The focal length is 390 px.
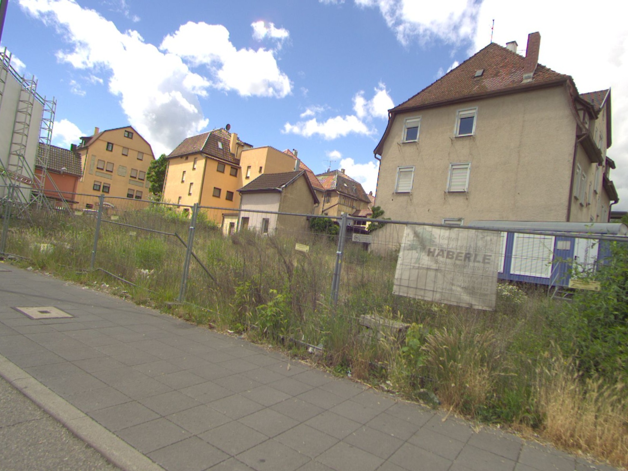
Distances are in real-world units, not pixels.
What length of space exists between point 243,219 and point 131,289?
19585 millimetres

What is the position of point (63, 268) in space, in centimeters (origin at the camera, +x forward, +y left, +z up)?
(973, 610, -78)

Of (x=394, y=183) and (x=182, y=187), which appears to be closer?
(x=394, y=183)

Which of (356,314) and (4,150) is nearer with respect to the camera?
(356,314)

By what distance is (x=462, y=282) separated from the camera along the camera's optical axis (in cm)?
443

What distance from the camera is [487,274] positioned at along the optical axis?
4.28 metres

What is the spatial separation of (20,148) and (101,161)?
4604cm

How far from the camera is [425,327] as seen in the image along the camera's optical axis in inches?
263

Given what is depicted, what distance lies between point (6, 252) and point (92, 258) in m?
3.55

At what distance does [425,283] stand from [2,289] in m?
7.44

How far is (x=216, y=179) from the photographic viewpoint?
49286mm

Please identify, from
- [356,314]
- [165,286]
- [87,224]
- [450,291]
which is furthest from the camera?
[87,224]

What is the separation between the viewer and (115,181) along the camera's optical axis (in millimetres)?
62033

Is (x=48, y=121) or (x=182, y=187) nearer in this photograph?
(x=48, y=121)

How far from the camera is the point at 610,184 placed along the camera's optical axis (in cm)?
2289

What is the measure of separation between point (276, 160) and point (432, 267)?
45.4m

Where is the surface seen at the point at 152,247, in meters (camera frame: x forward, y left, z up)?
(10.79, 4.40, -0.32)

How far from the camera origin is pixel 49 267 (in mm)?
9719

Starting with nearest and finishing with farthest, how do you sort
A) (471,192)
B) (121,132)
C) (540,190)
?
(540,190), (471,192), (121,132)

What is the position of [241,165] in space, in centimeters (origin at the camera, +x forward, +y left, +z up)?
(5148, 941, 886)

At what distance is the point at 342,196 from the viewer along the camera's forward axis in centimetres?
6558

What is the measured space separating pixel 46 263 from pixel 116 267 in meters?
2.17

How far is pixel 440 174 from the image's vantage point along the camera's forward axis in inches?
845
